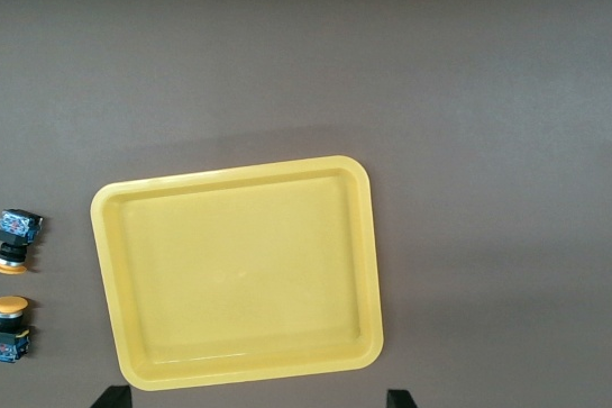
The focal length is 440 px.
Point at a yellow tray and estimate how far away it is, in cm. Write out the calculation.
Pixel: (240, 271)
Opposite edges: (106, 291), (376, 258)
Span in the image = √((376 − 106)² + (291 − 258)²) = 272 px
Actual span ≈ 33.6 cm
Distance = focal length × actual span ÷ span in the image = 440 × 33.6 ÷ 272 = 54.4 cm
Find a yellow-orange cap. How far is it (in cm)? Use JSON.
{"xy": [6, 305], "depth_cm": 54.1}
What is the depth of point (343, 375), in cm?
57.5
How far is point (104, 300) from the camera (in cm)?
56.4
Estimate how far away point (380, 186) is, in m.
0.536
